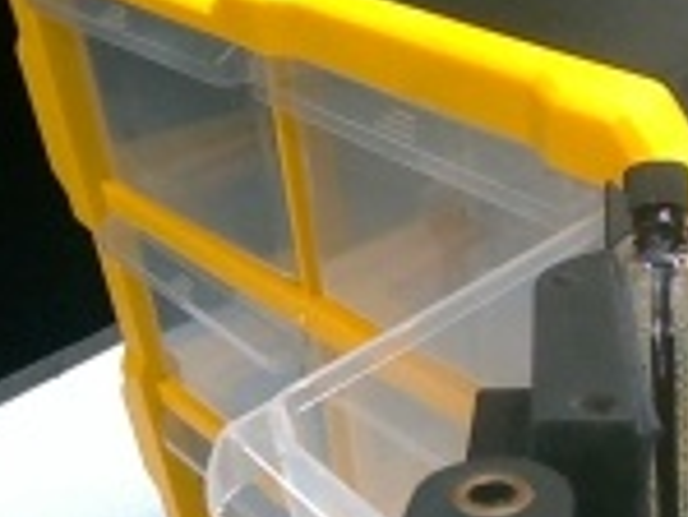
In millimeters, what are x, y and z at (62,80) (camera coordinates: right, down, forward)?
(-93, -61, 378)

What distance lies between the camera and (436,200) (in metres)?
0.245

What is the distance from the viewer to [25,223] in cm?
131.2

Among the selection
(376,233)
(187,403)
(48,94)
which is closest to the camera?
(376,233)

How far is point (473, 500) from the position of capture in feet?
0.233

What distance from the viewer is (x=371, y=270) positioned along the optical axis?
285 millimetres

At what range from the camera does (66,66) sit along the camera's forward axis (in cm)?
37.5

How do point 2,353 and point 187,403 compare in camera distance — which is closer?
point 187,403

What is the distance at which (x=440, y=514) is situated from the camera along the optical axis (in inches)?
2.70

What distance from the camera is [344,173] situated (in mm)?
274

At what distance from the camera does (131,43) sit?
310 mm

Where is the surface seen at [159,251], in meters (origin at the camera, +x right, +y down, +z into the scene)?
(-0.063, -0.002, 0.383)

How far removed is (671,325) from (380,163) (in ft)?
0.577

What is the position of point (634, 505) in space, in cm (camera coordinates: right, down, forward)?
(2.2, 1.9, 7.4)

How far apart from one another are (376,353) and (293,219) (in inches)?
5.72

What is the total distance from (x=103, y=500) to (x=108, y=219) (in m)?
0.217

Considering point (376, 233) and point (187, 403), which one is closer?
point (376, 233)

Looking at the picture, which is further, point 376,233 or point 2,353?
point 2,353

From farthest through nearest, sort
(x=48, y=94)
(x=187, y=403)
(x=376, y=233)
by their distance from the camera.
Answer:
(x=187, y=403), (x=48, y=94), (x=376, y=233)

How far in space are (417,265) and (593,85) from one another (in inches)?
3.56

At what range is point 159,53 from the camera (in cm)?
30.0

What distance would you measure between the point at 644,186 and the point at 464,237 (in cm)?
15.4

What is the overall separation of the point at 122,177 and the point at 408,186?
170mm
